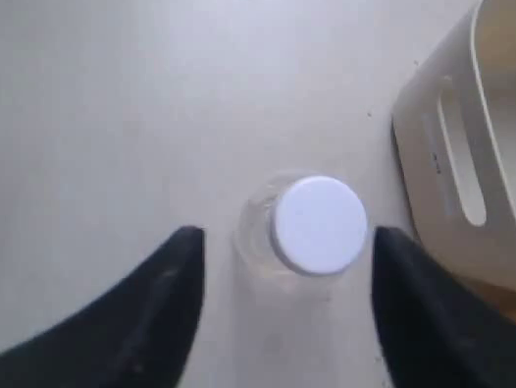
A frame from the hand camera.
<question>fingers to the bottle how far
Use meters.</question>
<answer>approximately 0.063 meters</answer>
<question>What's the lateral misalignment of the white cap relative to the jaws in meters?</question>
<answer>right by 0.011 meters</answer>
